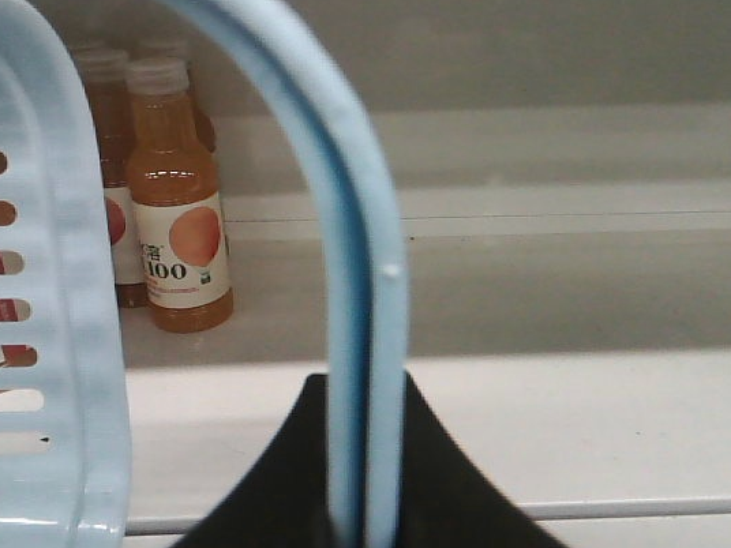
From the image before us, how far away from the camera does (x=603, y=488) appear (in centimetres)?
38.0

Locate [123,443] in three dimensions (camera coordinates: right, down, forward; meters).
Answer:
(-0.087, 0.061, 0.241)

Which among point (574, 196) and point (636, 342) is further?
point (574, 196)

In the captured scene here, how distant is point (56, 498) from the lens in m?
0.248

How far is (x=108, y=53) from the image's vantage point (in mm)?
487

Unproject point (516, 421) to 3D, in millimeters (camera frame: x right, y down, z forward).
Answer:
(95, 94, 426)

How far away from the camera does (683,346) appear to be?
495 mm

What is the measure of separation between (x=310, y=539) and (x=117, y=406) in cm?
19.0

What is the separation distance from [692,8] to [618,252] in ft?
0.730

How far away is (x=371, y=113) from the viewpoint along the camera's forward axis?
23.66 inches

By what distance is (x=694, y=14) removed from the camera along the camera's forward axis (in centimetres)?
57.7

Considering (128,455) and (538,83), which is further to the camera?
(538,83)

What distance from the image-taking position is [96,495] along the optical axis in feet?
0.795

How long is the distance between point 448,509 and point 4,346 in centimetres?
20.7

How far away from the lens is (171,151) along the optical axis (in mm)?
475

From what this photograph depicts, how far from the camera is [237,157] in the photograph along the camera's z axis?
2.059 ft

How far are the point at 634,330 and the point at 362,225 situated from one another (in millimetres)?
482

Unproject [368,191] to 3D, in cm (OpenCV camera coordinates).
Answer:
(0.0, -1.0, 8.1)

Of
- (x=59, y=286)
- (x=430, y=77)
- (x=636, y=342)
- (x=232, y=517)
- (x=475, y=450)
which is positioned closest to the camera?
(x=232, y=517)

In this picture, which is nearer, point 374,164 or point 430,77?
point 374,164

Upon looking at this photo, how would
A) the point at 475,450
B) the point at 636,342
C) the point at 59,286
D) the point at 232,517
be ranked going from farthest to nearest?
the point at 636,342, the point at 475,450, the point at 59,286, the point at 232,517

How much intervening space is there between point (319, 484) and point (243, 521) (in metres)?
0.011

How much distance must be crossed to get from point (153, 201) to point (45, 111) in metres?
0.288
